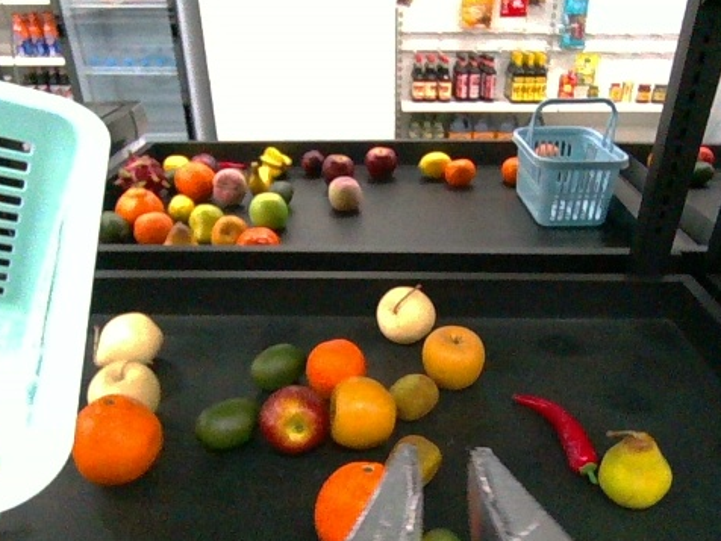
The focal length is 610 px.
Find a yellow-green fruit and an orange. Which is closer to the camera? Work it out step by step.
Yellow-green fruit: pixel (633, 469), depth ≈ 64.4 cm
Orange: pixel (347, 491), depth ≈ 58.2 cm
Compare the depths: 58.2 < 64.4
Closer to the camera: orange
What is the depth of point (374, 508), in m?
0.079
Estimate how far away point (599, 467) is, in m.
0.688
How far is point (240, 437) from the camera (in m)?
0.730
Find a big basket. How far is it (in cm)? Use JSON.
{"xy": [3, 158], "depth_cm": 43.5}
